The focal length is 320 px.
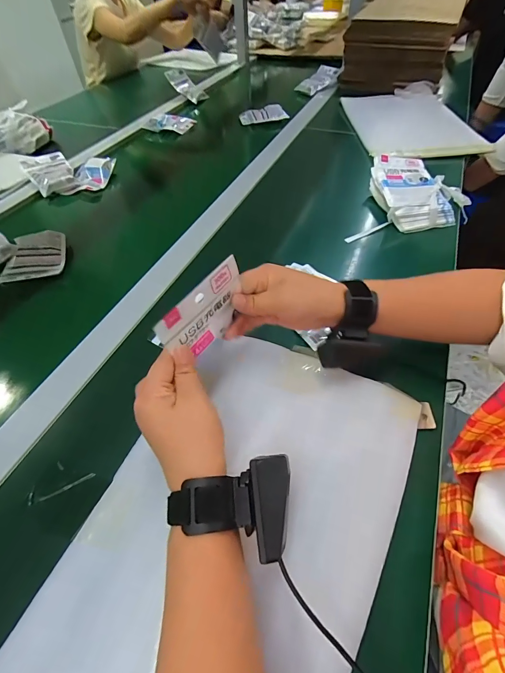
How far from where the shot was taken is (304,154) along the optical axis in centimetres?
98.2

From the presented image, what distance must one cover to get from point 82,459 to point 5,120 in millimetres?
929

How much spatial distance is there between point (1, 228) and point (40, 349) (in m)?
0.278

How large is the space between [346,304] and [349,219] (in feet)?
3.543

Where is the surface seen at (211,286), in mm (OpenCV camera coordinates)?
(-36, -44, 282)

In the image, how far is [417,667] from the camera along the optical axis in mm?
246

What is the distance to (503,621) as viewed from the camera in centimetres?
18.6

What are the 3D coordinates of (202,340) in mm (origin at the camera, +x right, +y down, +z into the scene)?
(-48, 4, 308)

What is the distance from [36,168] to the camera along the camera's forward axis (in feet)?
2.434

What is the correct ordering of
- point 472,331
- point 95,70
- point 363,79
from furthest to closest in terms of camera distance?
point 95,70
point 363,79
point 472,331

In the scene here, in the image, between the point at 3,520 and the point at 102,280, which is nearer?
the point at 3,520

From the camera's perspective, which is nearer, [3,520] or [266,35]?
[3,520]

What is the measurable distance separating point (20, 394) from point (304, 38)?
5.999 ft

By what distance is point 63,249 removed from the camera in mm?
576

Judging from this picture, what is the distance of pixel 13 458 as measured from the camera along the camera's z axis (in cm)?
35.2

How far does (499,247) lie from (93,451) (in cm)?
118.8

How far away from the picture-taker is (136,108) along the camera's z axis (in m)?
1.215

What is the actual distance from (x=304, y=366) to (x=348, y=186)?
97.2 centimetres

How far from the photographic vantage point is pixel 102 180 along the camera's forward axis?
0.741m

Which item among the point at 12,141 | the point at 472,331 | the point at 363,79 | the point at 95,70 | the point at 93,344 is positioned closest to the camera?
the point at 472,331

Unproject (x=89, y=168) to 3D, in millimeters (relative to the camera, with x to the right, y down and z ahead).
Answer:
(-383, -394, 753)

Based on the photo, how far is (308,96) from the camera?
41.96 inches

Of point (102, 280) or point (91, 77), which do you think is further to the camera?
point (91, 77)
